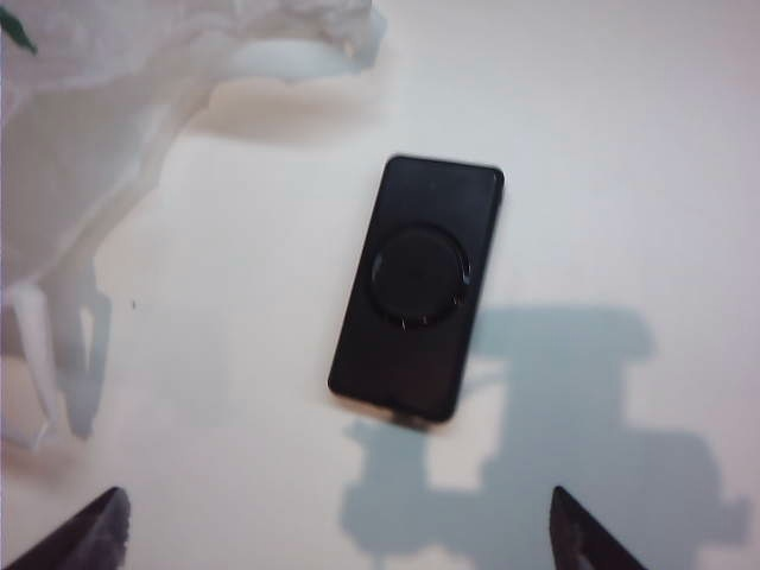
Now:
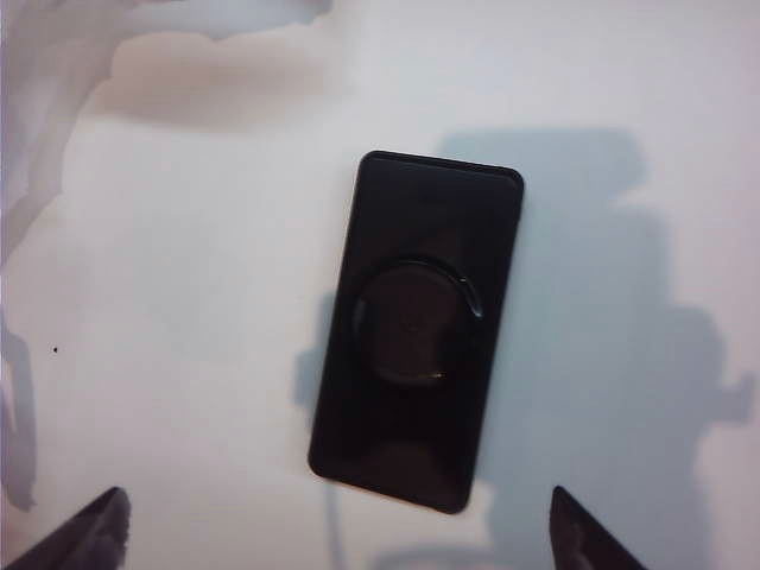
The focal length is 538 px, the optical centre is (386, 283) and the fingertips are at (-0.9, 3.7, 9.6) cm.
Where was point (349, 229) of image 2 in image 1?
[375, 207]
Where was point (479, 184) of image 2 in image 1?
[470, 176]
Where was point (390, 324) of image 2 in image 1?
[400, 272]
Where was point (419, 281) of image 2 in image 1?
[424, 242]
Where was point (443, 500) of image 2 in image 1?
[431, 409]
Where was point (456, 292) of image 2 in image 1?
[451, 250]
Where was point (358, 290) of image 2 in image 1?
[378, 247]
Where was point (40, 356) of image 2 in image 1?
[120, 311]
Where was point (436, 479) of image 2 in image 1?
[427, 392]
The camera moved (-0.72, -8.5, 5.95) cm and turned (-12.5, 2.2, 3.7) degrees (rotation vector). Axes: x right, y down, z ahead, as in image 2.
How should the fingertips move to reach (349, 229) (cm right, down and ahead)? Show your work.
In image 1: (375, 207)
Lens distortion: small
With the camera's turn undone = (375, 207) rotated by (12.5, -2.2, -3.7) degrees = (344, 83)
Parallax in y = 83 - 229 = -146 px
Pixels from centre = 83 - 283 = -200 px
Depth = (focal length × move down - pixels from centre × move ahead) / parallax = (538 × (-8.5) - (-200) × 5.95) / (-146) = (-4573 - (-1190)) / (-146) = -3383 / (-146) = 23.2 cm
Right of the camera = (x - centre x) × depth / focal length = (349 - 386) × 23.2 / 538 = -1.6 cm
Down from the camera = (y - centre y) × depth / focal length = (229 - 283) × 23.2 / 538 = -2.3 cm
Offset = (right, down, depth) - fingertips = (-1.6, -2.3, 23.2) - (-0.9, 3.7, 9.6) = (-0.7, -6.0, 13.6) cm
Would the fingertips close on that exact spot? no
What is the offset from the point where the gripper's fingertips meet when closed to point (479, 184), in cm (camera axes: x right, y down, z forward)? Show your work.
In image 1: (470, 176)
Lens distortion: small
With the camera's turn undone = (470, 176) rotated by (12.5, -2.2, -3.7) degrees = (443, 42)
Parallax in y = 42 - 184 = -142 px
Pixels from centre = 42 - 283 = -241 px
Depth = (focal length × move down - pixels from centre × move ahead) / parallax = (538 × (-8.5) - (-241) × 5.95) / (-142) = (-4573 - (-1433.95)) / (-142) = -3139.05 / (-142) = 22.1 cm
Right of the camera = (x - centre x) × depth / focal length = (479 - 386) × 22.1 / 538 = 3.8 cm
Down from the camera = (y - centre y) × depth / focal length = (184 - 283) × 22.1 / 538 = -4.1 cm
Offset = (right, down, depth) - fingertips = (3.8, -4.1, 22.1) - (-0.9, 3.7, 9.6) = (4.7, -7.8, 12.5) cm
Would the fingertips close on that exact spot? no
